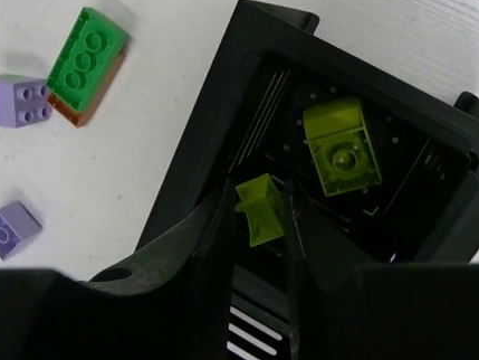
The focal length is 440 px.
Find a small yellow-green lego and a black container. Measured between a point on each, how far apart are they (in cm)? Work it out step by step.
Small yellow-green lego: at (261, 208), depth ≈ 14.0 cm
Black container: at (198, 151), depth ≈ 15.8 cm
Offset across the image ≈ 2.9 cm
Depth offset = 15.8 - 14.0 = 1.8 cm
Total distance = √(offset across the image² + depth offset²) = √(2.9² + 1.8²) = 3.4 cm
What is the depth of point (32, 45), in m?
0.320
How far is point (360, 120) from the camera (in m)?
0.226
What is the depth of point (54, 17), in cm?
31.1
